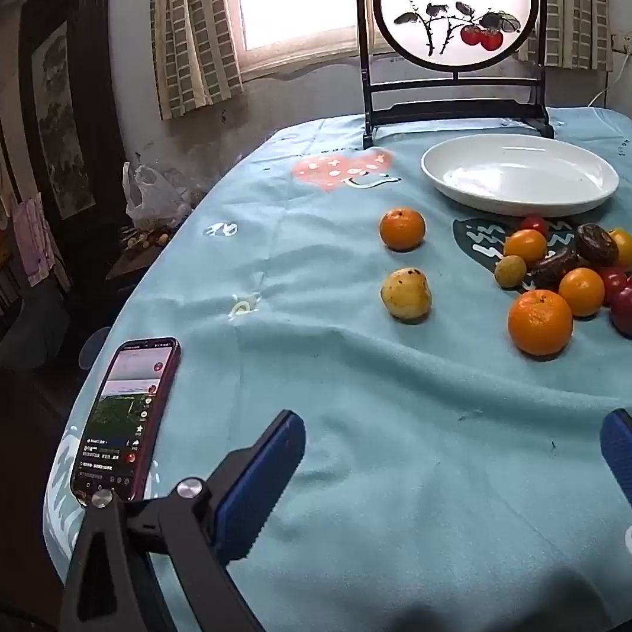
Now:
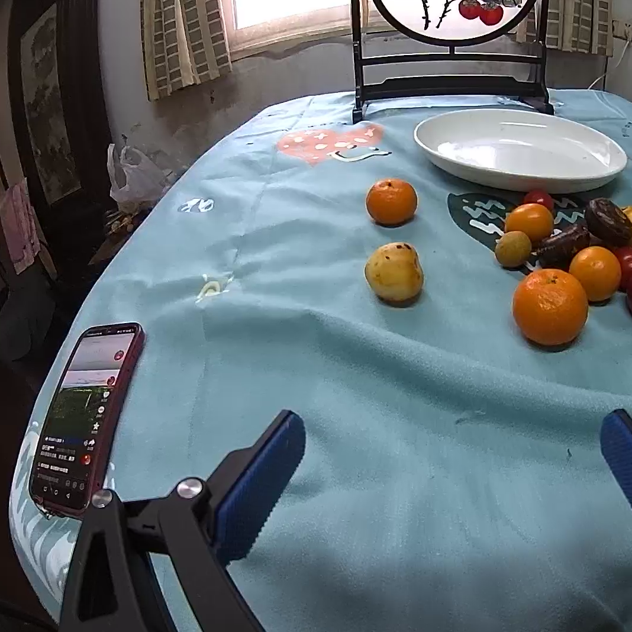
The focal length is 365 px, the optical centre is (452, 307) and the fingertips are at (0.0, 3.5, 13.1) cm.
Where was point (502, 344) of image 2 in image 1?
[499, 354]
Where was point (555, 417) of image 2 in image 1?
[541, 415]
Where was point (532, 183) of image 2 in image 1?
[529, 210]
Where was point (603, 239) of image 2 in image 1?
[590, 260]
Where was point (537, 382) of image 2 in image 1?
[526, 386]
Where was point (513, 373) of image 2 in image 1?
[507, 379]
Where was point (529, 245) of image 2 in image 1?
[525, 268]
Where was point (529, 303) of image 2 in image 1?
[521, 320]
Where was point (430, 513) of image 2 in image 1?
[436, 493]
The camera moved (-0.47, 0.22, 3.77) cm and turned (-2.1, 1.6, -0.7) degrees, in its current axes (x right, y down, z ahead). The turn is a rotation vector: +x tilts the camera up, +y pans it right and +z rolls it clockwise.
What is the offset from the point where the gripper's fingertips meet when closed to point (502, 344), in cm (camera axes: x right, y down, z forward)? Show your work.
Same point in image 1: (499, 354)
Lens distortion: small
Corrected for the turn = (499, 354) rotated by (2.1, -1.6, 0.7) degrees = (488, 341)
Disparity in x = 488 − 502 = -14 px
Pixels from centre = 488 − 452 = 36 px
Depth = (focal length × move right − pixels from centre × move ahead) ÷ disparity = (365 × (-0.47) − 36 × 3.77) ÷ (-14) = (-171.55 − 135.72) ÷ (-14) = -307.27 ÷ (-14) = 21.9 cm
Right of the camera = (x − centre x) × depth ÷ focal length = (502 − 452) × 21.9 ÷ 365 = 3.0 cm
Down from the camera = (y − centre y) × depth ÷ focal length = (344 − 307) × 21.9 ÷ 365 = 2.2 cm
Offset = (right, down, depth) − fingertips = (3.0, 2.2, 21.9) − (0.0, 3.5, 13.1) = (3.0, -1.3, 8.8) cm
If I closed now, would that point be between the fingertips? no
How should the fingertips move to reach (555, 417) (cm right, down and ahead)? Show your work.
Same point in image 1: (541, 415)
Lens distortion: small
Corrected for the turn = (541, 415) rotated by (2.1, -1.6, 0.7) degrees = (528, 401)
Disparity in x = 528 − 555 = -27 px
Pixels from centre = 528 − 452 = 76 px
Depth = (focal length × move right − pixels from centre × move ahead) ÷ disparity = (365 × (-0.47) − 76 × 3.77) ÷ (-27) = (-171.55 − 286.52) ÷ (-27) = -458.07 ÷ (-27) = 17.0 cm
Right of the camera ≈ 5.1 cm
Down from the camera ≈ 5.4 cm
Offset = (right, down, depth) − fingertips = (5.1, 5.4, 17.0) − (0.0, 3.5, 13.1) = (5.1, 1.9, 3.9) cm
If I closed now, would that point be between the fingertips? no
